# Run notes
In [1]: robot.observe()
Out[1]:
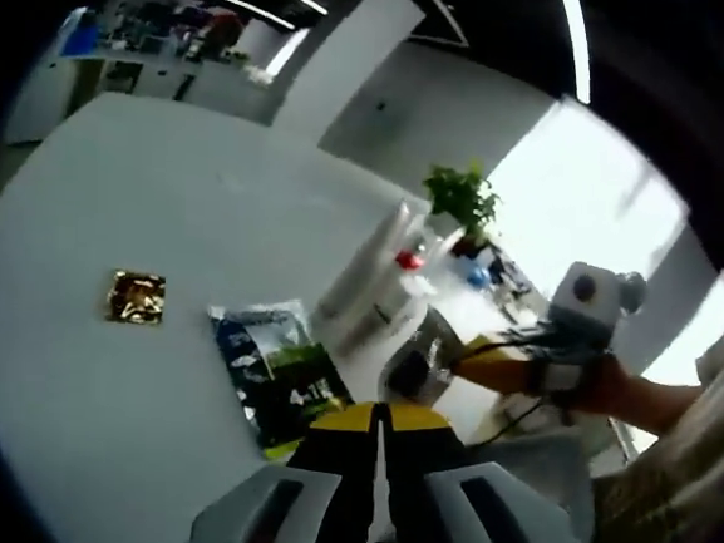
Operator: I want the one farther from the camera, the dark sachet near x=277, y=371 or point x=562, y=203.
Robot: point x=562, y=203
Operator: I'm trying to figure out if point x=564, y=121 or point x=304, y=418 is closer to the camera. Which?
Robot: point x=304, y=418
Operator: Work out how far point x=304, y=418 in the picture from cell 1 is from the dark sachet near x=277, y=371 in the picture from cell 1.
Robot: 0.05 m
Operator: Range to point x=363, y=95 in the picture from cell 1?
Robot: 2.89 m
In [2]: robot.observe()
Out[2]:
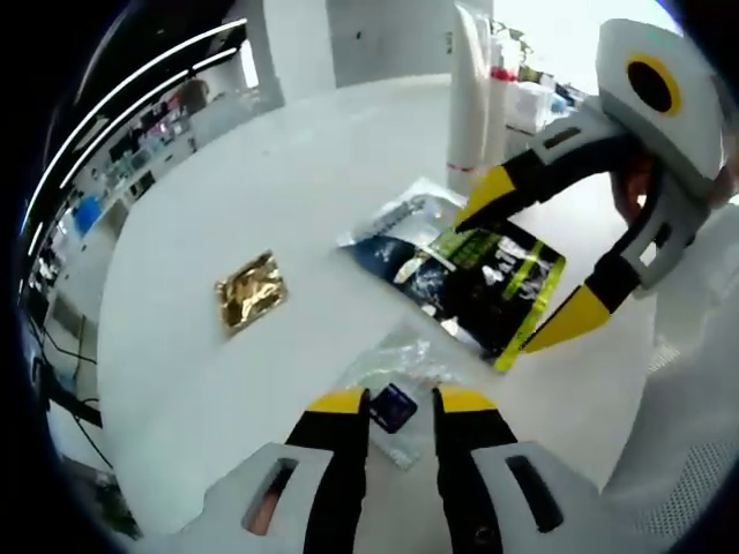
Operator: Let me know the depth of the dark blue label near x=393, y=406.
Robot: 0.12 m
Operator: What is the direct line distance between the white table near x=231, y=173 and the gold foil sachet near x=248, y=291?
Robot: 0.31 m
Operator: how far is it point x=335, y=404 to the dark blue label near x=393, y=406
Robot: 0.04 m
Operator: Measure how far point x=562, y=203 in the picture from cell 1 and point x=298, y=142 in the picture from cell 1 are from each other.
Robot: 2.28 m
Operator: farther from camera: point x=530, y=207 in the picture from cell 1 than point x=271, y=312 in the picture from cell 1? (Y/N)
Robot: Y
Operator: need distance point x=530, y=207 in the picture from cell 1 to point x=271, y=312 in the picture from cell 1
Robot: 2.52 m
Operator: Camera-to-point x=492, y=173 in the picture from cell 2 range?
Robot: 0.13 m
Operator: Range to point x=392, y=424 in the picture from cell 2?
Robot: 0.12 m
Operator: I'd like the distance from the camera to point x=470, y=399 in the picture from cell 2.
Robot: 0.09 m
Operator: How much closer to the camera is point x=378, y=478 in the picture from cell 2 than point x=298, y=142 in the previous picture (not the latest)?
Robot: 0.88 m
